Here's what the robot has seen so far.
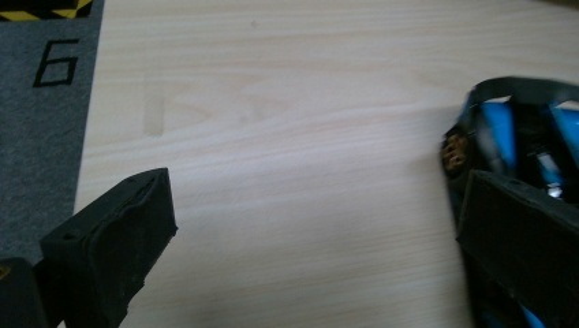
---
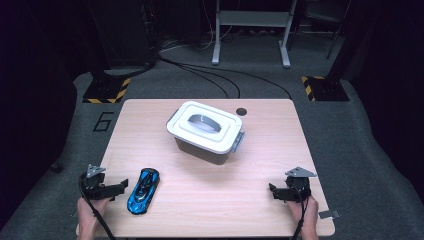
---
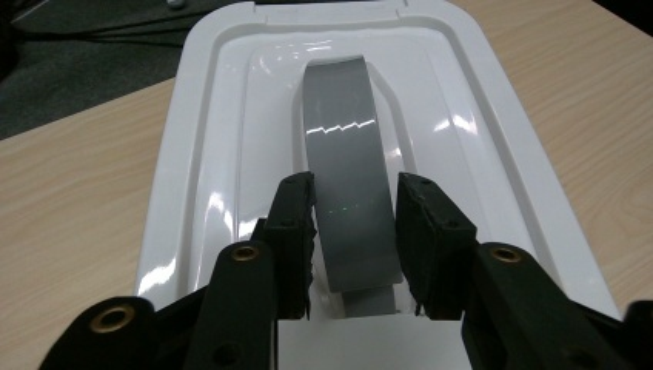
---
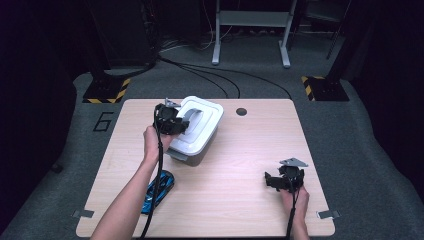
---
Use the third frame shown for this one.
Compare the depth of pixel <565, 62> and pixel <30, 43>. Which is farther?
pixel <30, 43>

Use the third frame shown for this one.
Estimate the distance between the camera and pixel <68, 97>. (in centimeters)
117.1

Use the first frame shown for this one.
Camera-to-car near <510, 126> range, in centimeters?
12.6

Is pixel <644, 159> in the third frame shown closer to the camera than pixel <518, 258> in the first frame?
No.

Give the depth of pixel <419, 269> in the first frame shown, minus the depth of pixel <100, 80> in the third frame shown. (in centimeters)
-108.2

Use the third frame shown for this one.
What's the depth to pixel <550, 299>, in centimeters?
5.7

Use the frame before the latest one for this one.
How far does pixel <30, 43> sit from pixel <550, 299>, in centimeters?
182.8

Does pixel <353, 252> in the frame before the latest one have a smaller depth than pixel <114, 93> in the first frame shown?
Yes.

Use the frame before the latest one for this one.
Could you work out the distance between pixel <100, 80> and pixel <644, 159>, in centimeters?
147.7

